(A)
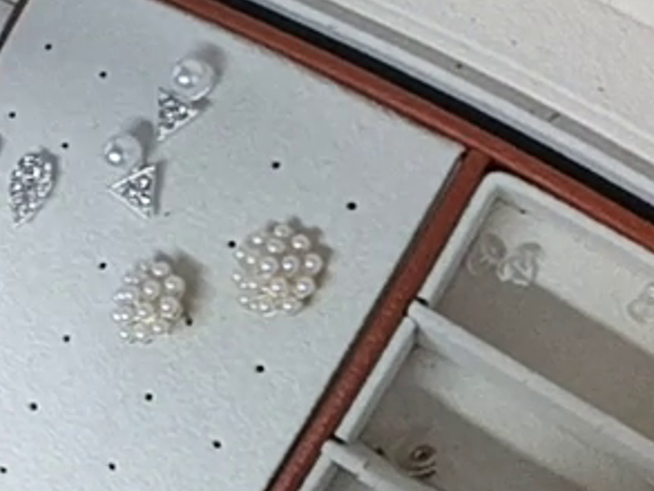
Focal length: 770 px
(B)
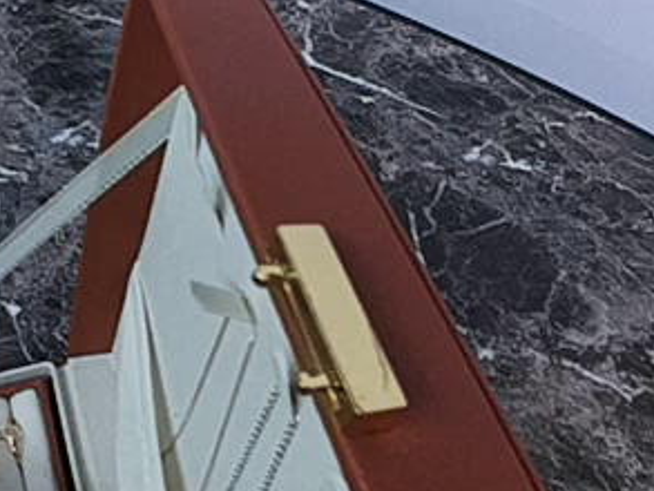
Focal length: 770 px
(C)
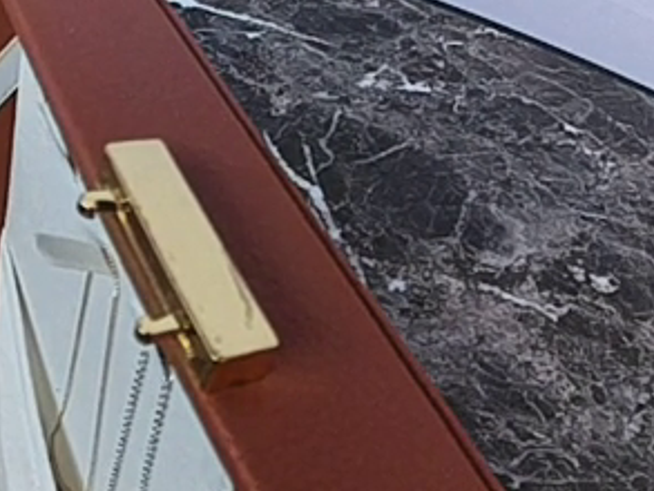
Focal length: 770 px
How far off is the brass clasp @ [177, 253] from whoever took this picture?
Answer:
About 9 centimetres.
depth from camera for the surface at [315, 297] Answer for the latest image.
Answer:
Approximately 10 centimetres.
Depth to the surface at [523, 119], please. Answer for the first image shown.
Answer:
It's roughly 11 centimetres from the lens.
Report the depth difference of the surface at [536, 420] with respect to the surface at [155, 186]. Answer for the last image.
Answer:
by 23 centimetres
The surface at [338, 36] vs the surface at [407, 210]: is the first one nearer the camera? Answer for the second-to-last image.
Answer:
No.
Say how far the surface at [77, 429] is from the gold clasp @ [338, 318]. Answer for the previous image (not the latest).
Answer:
It comes to 19 centimetres.
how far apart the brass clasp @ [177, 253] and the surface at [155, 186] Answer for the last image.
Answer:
~1 centimetre
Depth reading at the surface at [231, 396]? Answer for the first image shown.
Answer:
That's 12 centimetres.
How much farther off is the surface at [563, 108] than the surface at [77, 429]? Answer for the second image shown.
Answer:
That's about 24 centimetres.
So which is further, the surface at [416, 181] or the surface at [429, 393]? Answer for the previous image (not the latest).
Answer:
The surface at [416, 181] is deeper.
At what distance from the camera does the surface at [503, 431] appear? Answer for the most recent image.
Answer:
Depth: 32 centimetres.
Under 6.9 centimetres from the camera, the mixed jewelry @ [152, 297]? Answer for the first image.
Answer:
No.
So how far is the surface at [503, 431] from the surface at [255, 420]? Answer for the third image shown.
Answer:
26 centimetres or so.
